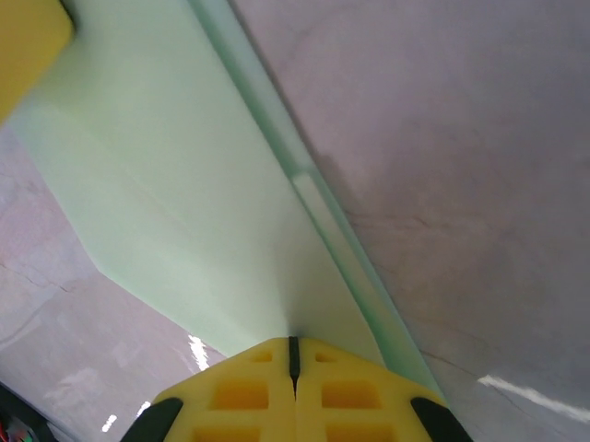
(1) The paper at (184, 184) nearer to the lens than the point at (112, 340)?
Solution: Yep
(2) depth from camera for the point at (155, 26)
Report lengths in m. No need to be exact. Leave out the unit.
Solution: 0.07
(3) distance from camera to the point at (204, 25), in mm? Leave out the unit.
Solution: 66
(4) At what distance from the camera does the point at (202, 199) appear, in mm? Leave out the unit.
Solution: 86
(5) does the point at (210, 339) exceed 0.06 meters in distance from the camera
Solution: Yep
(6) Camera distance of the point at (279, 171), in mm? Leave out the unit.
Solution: 71
